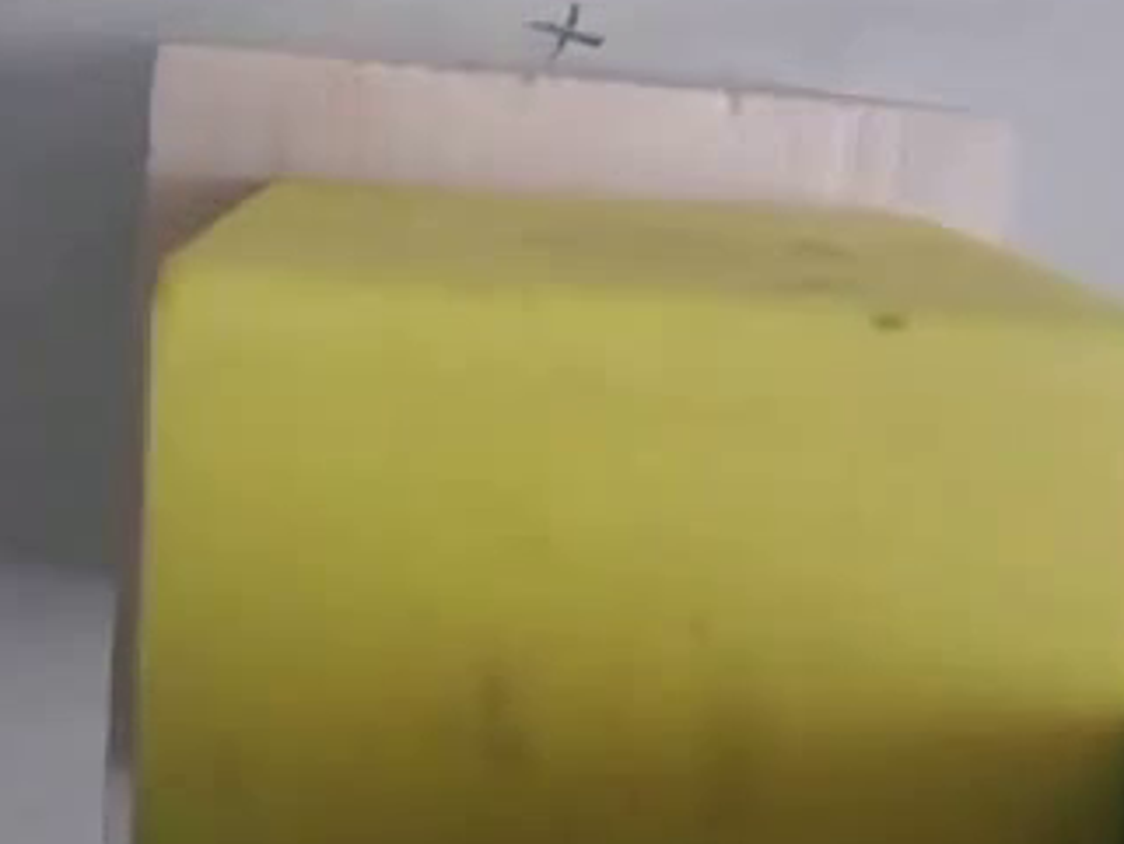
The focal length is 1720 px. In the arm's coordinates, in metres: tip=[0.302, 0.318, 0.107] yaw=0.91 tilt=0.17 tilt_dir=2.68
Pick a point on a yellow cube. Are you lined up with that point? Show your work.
Yellow cube: pixel (653, 586)
Going straight down, the gripper lands at: (453, 758)
Gap right in the image ≈ 0.012 m
Gap up in the image ≈ 0.019 m
Image right, in the arm's axes = (cos(yaw), sin(yaw)) = (cos(0.91), sin(0.91)) = (0.614, 0.790)
Image up, in the arm's axes = (-sin(yaw), cos(yaw)) = (-0.790, 0.614)
Move = gap right × image right + gap up × image up = 0.012 × (0.614, 0.790) + 0.019 × (-0.790, 0.614) = (-0.008, 0.021) m
Goal = tip + move = (0.302, 0.318) + (-0.008, 0.021) = (0.294, 0.339) m
Distance to move = √((-0.008)² + 0.021²) = 0.022 m
Lined up (within 0.02 m)? 0.022 ≥ 0.02, so no
